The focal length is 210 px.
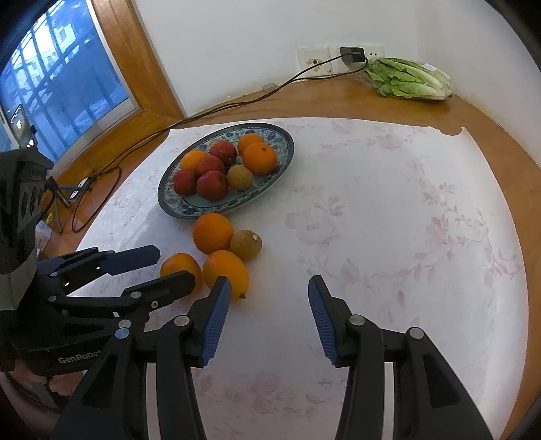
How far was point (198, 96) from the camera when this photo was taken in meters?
0.443

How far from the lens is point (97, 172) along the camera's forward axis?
0.481 meters

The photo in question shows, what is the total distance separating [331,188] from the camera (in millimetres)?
194

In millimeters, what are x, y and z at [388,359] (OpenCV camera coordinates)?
(46, 52, 60)

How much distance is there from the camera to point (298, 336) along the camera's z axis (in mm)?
126

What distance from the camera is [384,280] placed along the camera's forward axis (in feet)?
0.432

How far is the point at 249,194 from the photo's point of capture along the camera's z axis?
204 mm

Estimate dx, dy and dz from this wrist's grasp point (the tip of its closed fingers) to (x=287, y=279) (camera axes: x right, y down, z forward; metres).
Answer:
(0.012, 0.002, 0.024)

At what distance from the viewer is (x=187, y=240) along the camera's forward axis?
20.0 centimetres

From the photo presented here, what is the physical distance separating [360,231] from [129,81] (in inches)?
23.32

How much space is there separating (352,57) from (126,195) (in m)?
0.571

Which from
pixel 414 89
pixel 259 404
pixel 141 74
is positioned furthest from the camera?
pixel 141 74

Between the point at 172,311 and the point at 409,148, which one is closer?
the point at 172,311

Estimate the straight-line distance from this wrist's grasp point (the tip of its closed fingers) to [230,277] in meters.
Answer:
0.030

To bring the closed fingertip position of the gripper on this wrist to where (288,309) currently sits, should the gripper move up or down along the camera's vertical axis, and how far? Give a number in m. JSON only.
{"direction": "down", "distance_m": 0.021}

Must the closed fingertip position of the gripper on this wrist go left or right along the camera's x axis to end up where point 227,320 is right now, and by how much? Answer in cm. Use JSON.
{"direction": "left", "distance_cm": 3.3}

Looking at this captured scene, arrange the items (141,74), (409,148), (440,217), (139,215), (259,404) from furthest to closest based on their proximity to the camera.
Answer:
(141,74), (139,215), (409,148), (440,217), (259,404)

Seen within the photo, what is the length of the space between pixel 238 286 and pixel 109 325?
0.289 ft

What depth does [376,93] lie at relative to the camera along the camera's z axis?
33.6 cm

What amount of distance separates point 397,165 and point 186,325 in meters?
0.234

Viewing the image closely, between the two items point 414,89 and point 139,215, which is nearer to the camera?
point 139,215

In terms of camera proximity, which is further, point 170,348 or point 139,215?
point 139,215

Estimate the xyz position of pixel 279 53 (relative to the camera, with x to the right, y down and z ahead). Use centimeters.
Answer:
(2.3, -43.5, 39.0)

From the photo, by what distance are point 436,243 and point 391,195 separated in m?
0.063

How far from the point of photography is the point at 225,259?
0.144m

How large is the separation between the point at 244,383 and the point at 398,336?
105 mm

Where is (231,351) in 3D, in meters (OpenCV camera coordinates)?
(-0.028, 0.089, 0.129)
